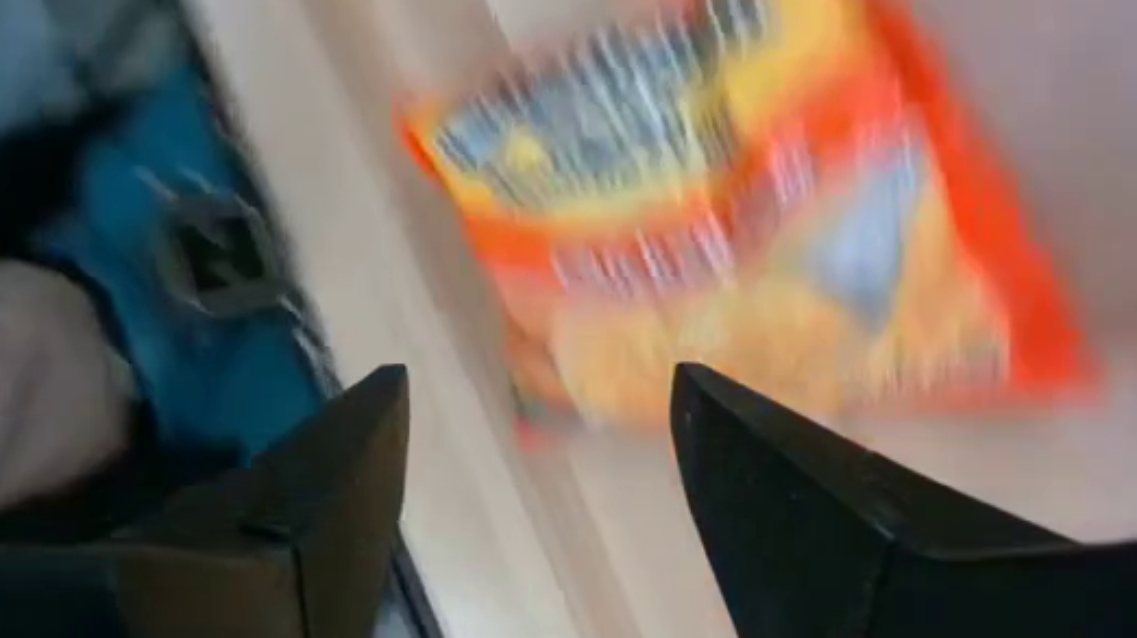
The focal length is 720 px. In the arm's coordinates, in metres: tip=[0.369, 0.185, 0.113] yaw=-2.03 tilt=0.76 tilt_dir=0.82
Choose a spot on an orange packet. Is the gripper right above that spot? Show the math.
Orange packet: pixel (754, 221)
Spot straight below the gripper: (763, 327)
Gap right in the image ≈ -0.003 m
Gap up in the image ≈ 0.024 m
Image right, in the arm's axes = (cos(yaw), sin(yaw)) = (cos(-2.03), sin(-2.03)) = (-0.443, -0.896)
Image up, in the arm's axes = (-sin(yaw), cos(yaw)) = (0.896, -0.443)
Move = gap right × image right + gap up × image up = -0.003 × (-0.443, -0.896) + 0.024 × (0.896, -0.443) = (0.023, -0.008) m
Goal = tip + move = (0.369, 0.185) + (0.023, -0.008) = (0.392, 0.177) m
Distance to move = √(0.023² + (-0.008)²) = 0.024 m
Lined up (within 0.02 m)? 0.024 ≥ 0.02, so no
